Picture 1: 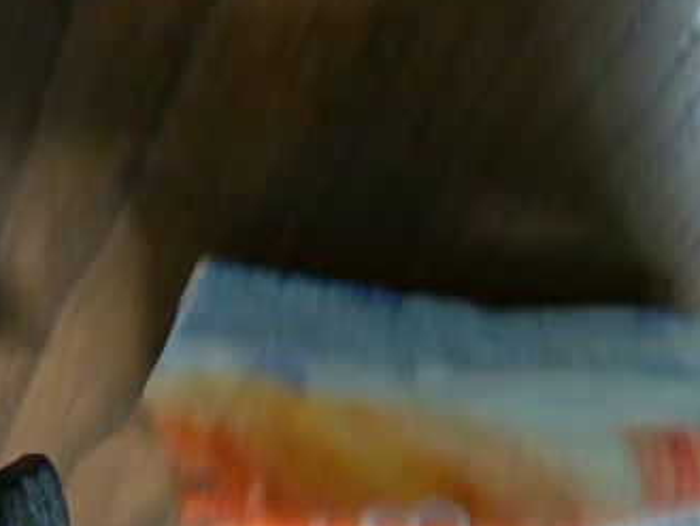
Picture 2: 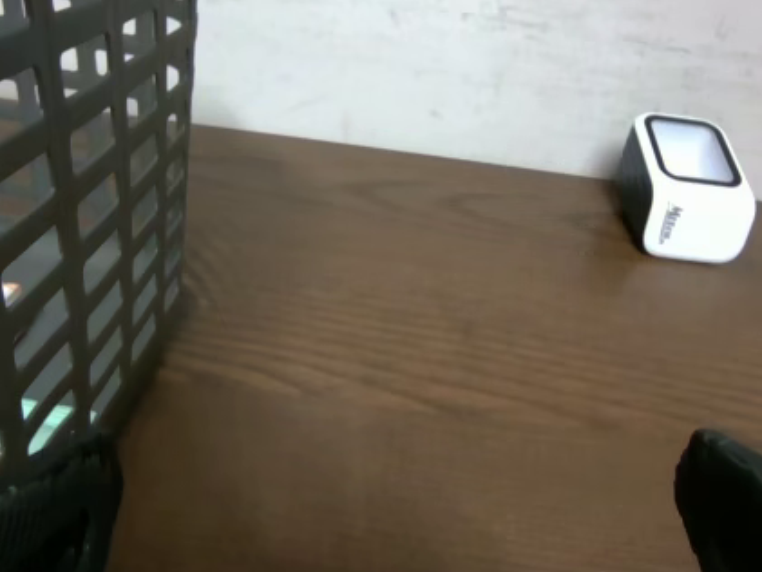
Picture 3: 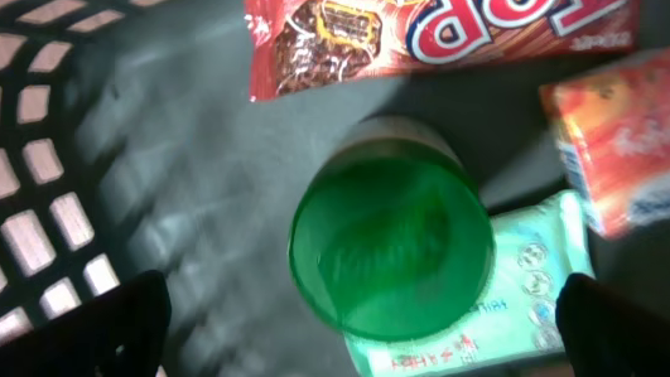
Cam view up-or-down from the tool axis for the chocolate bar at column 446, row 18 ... up
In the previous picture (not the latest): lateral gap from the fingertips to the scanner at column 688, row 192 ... right by 23.3 cm
